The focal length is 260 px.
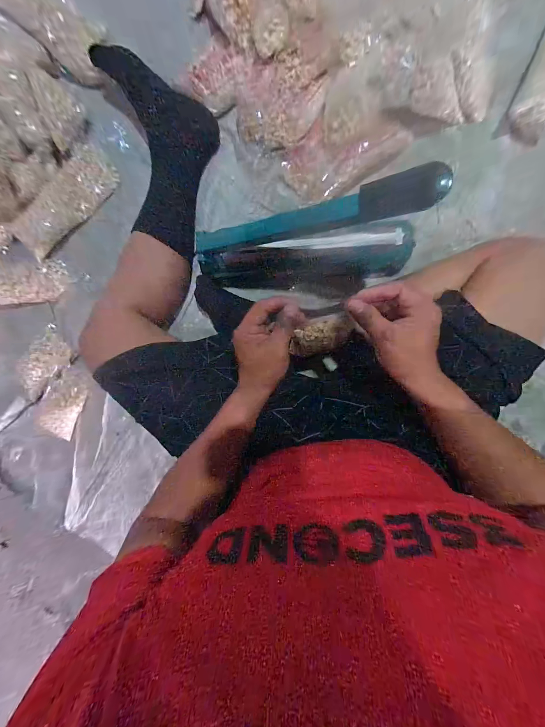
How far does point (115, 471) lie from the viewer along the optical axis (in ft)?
2.066

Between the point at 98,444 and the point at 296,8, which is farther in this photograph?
the point at 98,444

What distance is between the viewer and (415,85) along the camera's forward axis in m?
0.423

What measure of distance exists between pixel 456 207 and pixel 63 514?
1117 mm

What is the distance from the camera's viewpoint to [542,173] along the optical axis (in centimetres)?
48.6

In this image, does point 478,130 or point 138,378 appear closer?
point 138,378

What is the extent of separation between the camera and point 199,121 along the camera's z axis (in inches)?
20.02

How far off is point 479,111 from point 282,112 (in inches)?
14.25

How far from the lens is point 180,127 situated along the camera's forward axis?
1.656 feet

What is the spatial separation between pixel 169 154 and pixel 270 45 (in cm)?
24.1

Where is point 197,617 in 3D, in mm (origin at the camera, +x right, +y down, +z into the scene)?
(-78, 263, 274)

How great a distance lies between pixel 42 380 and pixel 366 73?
845 mm

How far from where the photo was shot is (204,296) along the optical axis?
1.732 feet

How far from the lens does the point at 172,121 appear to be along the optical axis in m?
0.498

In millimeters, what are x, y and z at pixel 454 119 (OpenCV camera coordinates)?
(329, -440, 478)

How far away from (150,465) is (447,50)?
93.8 cm

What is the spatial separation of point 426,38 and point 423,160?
0.520 ft

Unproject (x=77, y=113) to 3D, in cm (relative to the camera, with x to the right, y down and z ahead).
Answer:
(-39.3, -50.2, 53.1)

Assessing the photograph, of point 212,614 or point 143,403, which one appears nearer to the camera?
point 212,614

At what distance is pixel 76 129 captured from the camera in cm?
53.5

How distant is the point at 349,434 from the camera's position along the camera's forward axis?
383 millimetres

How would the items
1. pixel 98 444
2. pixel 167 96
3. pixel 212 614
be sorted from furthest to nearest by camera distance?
1. pixel 98 444
2. pixel 167 96
3. pixel 212 614

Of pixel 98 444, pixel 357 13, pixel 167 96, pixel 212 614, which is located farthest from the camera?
pixel 98 444
